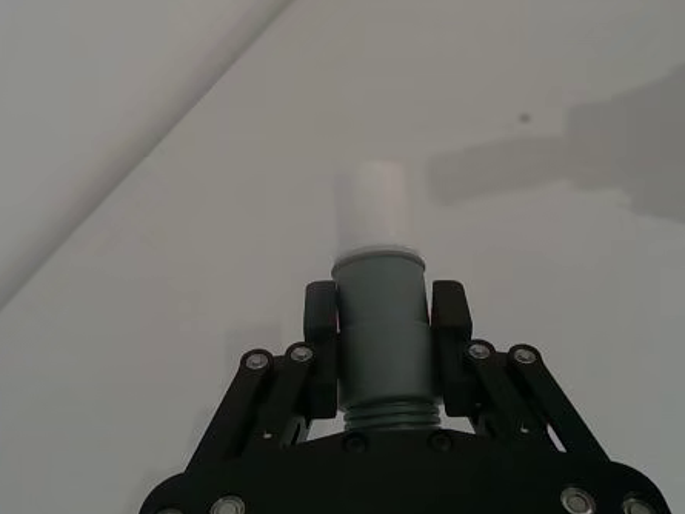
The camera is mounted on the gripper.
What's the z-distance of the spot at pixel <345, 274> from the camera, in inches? 6.0 inches.
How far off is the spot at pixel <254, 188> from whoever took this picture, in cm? 31.8 centimeters.
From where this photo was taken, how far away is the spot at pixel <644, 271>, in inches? 9.8 inches.
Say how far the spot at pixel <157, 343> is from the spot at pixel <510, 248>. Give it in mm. 169 millimeters.
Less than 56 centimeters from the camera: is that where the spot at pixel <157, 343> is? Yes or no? Yes.
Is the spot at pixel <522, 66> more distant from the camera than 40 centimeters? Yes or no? No.
